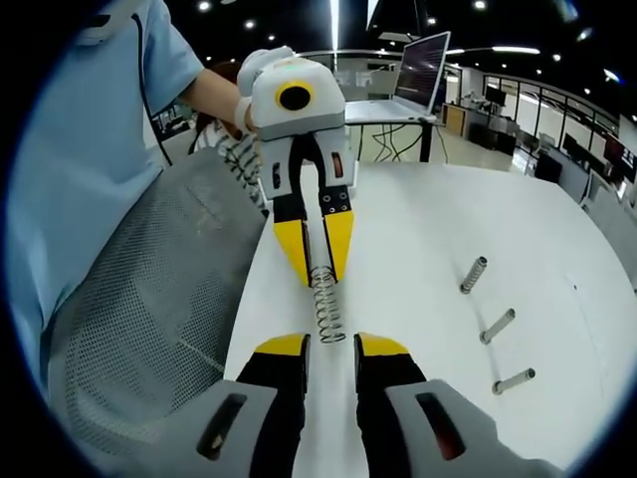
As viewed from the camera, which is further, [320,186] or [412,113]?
[412,113]

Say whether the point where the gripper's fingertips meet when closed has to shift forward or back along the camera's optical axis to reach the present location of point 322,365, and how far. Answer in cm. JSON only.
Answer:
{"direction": "forward", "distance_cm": 5.9}

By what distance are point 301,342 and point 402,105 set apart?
69.1cm

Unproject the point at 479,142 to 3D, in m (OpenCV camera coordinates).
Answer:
(3.235, -2.132, 3.265)

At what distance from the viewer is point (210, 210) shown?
0.274 m

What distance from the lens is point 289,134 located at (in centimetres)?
16.3

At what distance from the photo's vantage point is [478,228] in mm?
316

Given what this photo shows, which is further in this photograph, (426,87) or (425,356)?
(426,87)

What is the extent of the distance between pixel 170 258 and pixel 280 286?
14.5 centimetres

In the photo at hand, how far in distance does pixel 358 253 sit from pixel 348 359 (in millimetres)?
151

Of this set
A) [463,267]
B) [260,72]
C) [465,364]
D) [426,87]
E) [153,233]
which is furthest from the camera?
[426,87]

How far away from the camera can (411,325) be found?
20.8cm

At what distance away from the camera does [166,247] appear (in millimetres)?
198

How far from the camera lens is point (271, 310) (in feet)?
0.778

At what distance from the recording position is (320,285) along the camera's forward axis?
0.141 metres

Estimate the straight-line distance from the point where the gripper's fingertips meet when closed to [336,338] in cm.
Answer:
0.3

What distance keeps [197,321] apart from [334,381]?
0.170 meters

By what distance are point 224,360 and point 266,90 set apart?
0.944 ft

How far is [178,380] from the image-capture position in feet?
0.481

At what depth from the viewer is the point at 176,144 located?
2.614 feet

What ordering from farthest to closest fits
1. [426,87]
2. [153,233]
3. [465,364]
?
1. [426,87]
2. [153,233]
3. [465,364]

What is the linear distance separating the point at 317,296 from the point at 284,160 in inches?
4.30

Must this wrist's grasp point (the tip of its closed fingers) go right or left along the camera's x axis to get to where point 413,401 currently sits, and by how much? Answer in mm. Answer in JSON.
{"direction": "right", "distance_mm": 23}

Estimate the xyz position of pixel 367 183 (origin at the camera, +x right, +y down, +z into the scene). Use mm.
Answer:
(90, -132, 452)

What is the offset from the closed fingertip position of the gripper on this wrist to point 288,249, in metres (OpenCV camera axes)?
(-0.031, -0.057, 0.018)

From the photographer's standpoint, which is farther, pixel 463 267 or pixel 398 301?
pixel 463 267

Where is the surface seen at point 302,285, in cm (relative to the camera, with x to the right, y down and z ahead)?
(-3.2, 5.4, 26.3)
